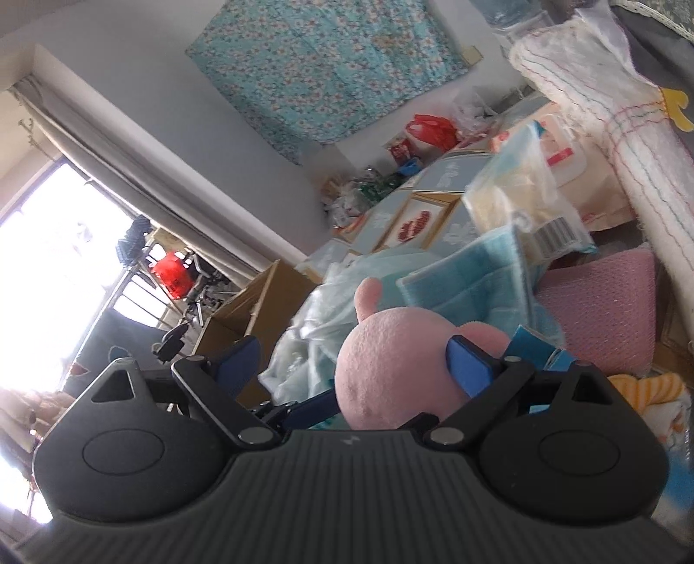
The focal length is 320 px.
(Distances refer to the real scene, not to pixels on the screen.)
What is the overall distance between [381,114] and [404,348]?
178.4cm

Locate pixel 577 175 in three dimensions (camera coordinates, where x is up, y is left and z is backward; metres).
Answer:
(0.074, -0.186, -0.215)

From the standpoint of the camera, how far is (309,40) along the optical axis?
4.624 feet

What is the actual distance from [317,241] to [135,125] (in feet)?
4.05

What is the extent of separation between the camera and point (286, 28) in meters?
1.37

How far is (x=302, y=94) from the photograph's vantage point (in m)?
1.64

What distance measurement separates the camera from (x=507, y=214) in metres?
0.22

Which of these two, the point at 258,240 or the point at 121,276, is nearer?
the point at 258,240

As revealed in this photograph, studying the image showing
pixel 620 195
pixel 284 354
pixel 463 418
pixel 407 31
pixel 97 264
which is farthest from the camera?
pixel 97 264

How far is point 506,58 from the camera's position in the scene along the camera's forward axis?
4.175 feet

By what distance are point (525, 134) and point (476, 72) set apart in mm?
1543

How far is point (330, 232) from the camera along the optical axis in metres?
1.95

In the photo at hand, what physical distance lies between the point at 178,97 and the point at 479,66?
5.415 feet

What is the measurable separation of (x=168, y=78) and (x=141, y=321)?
1899mm

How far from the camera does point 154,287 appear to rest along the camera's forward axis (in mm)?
2376

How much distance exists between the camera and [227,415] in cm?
6.3

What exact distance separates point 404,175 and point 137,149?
1.52 meters

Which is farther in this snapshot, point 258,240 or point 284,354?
point 258,240

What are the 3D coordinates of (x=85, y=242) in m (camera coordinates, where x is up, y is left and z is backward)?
(0.189, 2.334, -2.123)

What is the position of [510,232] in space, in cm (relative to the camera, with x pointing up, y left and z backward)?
(2.2, -10.6, -19.9)

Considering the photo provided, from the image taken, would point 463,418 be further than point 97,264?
No

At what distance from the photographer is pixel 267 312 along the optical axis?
1.322ft

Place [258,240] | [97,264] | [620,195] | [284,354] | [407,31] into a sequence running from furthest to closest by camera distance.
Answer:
[97,264] → [258,240] → [407,31] → [284,354] → [620,195]
